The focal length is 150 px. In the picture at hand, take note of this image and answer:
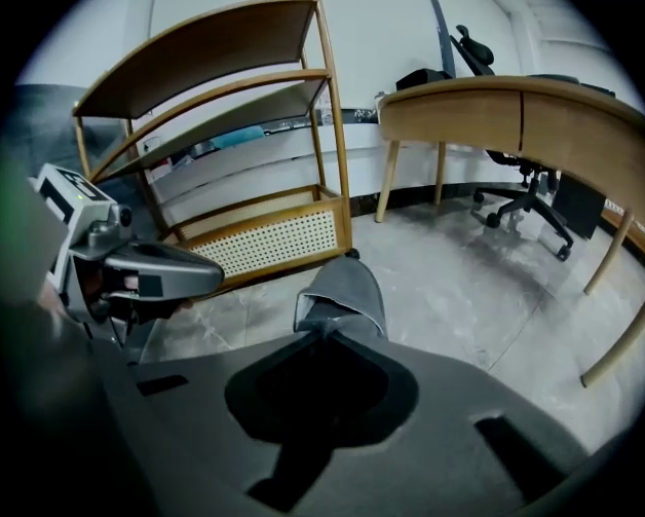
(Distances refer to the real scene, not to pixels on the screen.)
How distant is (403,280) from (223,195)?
684 mm

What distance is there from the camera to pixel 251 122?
1.222 ft

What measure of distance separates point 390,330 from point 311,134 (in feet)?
2.09

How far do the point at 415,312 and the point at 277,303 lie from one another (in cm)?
32.4

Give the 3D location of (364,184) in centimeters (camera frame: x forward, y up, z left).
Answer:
(63.4, 33.0, -18.6)

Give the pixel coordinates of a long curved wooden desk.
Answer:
(508, 108)

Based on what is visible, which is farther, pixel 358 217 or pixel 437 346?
pixel 358 217

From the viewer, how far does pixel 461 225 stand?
53.8 centimetres

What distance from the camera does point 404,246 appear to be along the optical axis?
486 mm

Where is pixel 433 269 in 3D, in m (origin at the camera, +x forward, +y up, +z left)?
(0.380, -0.034, -0.316)

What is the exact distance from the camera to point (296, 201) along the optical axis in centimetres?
59.6

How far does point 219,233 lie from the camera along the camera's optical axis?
31.3 centimetres

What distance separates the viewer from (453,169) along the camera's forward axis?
668 millimetres

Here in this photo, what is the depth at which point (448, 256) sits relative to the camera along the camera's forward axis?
410mm

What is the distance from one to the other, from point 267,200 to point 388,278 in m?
0.51

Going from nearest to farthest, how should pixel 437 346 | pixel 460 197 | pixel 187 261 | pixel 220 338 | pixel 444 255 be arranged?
pixel 187 261 < pixel 437 346 < pixel 220 338 < pixel 444 255 < pixel 460 197

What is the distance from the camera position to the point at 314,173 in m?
0.57

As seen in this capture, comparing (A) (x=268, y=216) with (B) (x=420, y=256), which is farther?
(B) (x=420, y=256)
